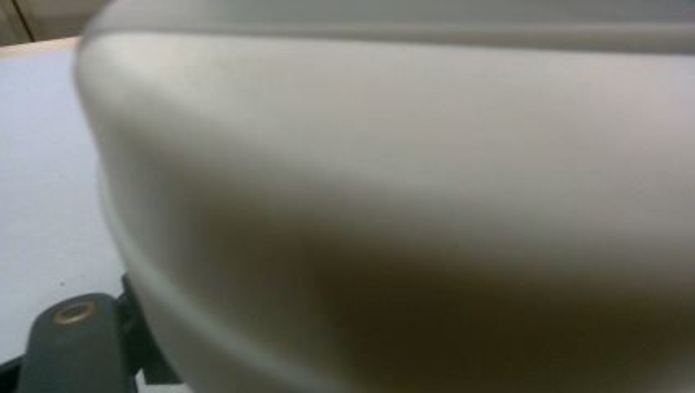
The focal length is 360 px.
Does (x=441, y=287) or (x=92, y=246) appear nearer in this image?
(x=441, y=287)

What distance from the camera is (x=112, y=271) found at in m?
0.149

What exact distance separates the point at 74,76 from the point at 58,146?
0.105 metres

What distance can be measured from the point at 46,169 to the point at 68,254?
72 mm

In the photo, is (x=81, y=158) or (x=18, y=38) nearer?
(x=81, y=158)

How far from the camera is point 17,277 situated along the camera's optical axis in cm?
14.3

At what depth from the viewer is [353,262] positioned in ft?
0.238

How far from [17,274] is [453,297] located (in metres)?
0.174

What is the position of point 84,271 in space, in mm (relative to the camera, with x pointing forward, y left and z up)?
(148, 110, -31)

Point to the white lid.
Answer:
[394,197]

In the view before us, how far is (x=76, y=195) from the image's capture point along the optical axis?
0.181 meters

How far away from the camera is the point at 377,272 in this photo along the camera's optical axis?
71 millimetres

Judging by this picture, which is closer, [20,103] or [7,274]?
[7,274]

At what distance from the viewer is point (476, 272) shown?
69 millimetres

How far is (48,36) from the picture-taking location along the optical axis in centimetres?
115.1

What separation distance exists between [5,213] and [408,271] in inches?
7.89

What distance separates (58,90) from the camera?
0.853 ft

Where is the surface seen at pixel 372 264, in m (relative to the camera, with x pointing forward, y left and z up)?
(0.072, -0.005, -0.014)
